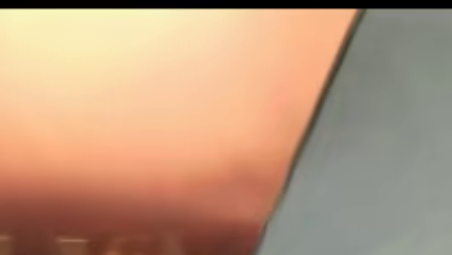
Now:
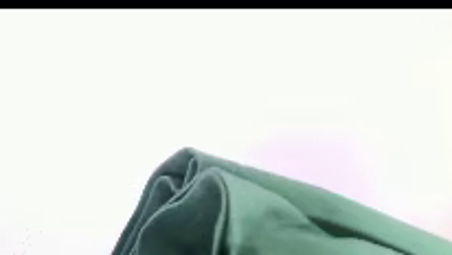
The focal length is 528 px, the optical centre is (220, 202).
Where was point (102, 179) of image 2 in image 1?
out of view
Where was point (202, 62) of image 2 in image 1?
out of view
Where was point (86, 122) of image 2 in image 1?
out of view
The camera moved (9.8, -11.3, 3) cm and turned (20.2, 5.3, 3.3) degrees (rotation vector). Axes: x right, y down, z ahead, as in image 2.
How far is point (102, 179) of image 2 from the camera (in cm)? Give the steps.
Same point in image 1: out of view, so can't triangulate
Estimated depth ≈ 19.5 cm
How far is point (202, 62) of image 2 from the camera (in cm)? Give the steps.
Same point in image 1: out of view, so can't triangulate
Estimated depth ≈ 20.0 cm
